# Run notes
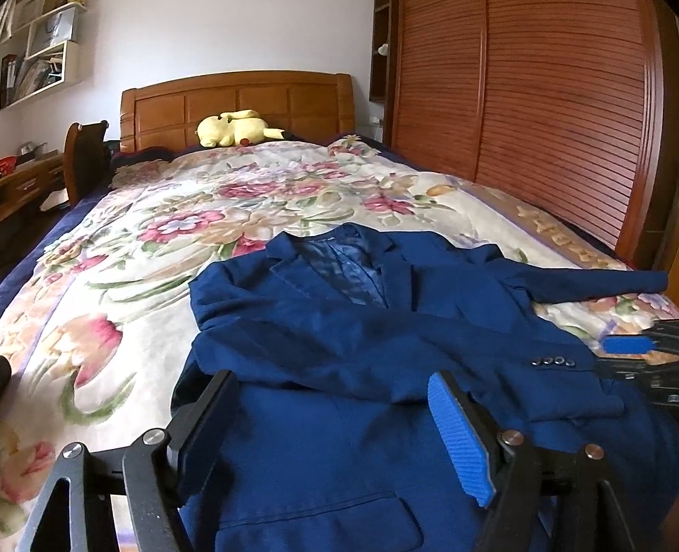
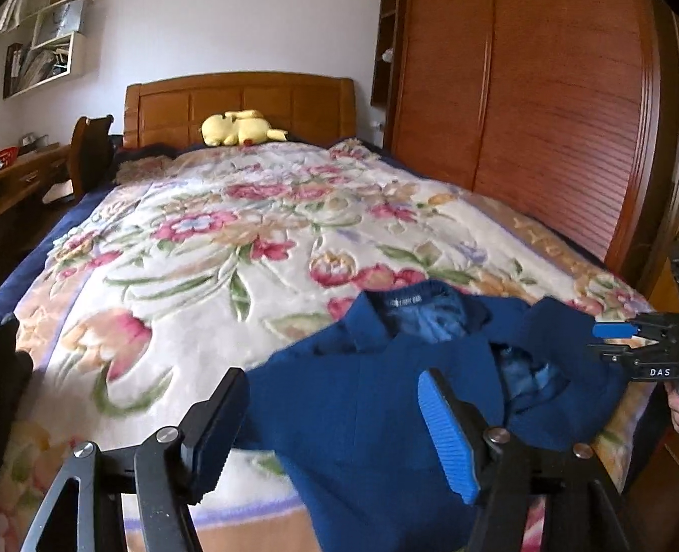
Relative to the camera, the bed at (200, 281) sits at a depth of 45.3 centimeters.
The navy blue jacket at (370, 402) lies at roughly 24.9 centimeters from the camera.
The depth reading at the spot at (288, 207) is 80.2 centimeters.
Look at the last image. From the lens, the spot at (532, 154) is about 84.4 centimeters away.
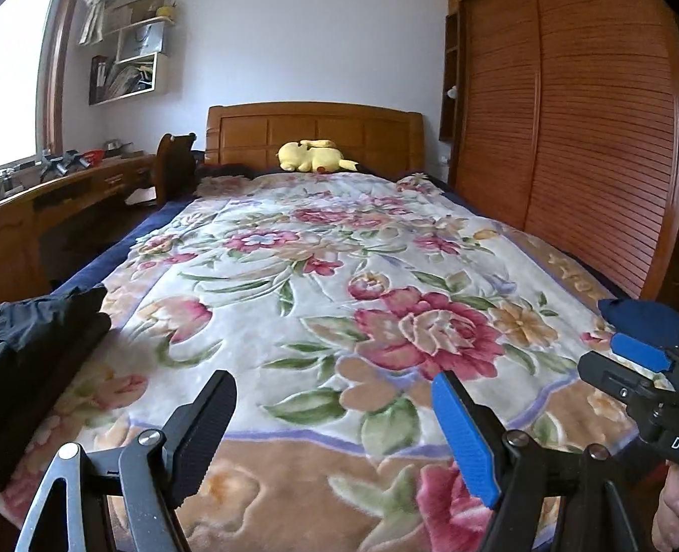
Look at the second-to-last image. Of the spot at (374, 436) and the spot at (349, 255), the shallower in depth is the spot at (374, 436).
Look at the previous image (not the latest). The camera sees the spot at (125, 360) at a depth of 28.7 centimeters.
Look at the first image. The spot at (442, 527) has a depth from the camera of 13.4 centimeters.
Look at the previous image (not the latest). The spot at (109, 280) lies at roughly 43.0 centimeters from the camera.
